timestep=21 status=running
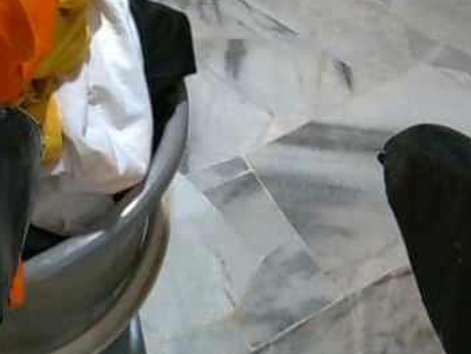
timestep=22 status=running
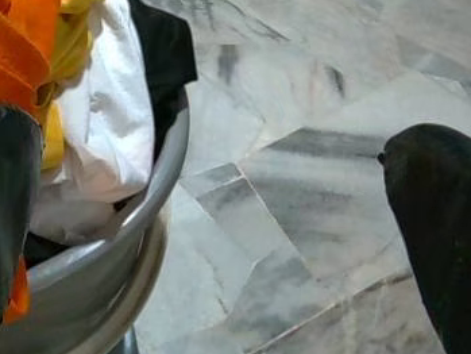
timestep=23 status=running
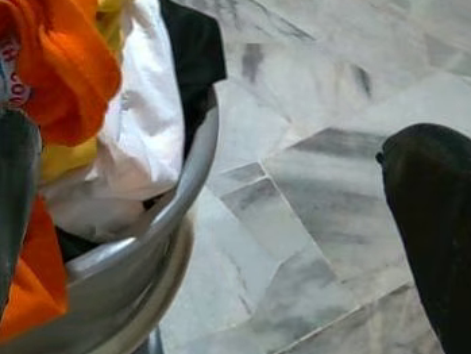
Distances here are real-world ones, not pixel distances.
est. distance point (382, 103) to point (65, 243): 1135 mm
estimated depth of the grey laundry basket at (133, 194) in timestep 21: 336 mm
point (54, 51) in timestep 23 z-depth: 216 mm
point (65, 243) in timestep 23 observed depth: 314 mm
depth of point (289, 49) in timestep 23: 1411 mm
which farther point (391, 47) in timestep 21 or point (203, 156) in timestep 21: point (391, 47) in timestep 21
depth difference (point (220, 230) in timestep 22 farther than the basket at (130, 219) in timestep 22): 712 mm
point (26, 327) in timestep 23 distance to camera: 231 mm
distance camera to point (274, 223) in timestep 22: 1072 mm
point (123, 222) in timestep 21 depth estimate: 326 mm
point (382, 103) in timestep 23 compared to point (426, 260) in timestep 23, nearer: point (426, 260) in timestep 23
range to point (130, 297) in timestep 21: 448 mm
